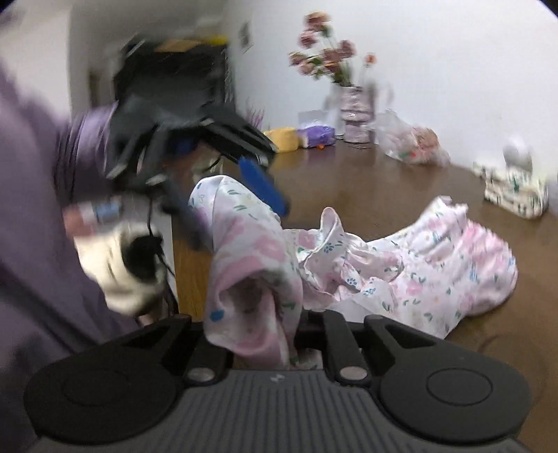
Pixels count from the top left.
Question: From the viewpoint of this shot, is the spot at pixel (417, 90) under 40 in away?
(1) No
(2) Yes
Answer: 2

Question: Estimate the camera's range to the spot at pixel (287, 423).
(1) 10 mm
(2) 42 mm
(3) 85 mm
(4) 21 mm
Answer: 2

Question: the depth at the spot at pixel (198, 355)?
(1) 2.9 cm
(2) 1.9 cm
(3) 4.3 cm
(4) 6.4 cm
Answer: 4

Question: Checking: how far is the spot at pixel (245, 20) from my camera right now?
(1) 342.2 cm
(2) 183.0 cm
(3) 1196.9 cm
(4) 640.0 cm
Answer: 2

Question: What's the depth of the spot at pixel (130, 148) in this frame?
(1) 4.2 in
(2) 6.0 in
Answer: 2

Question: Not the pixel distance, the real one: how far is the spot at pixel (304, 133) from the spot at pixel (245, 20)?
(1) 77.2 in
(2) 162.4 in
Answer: 1

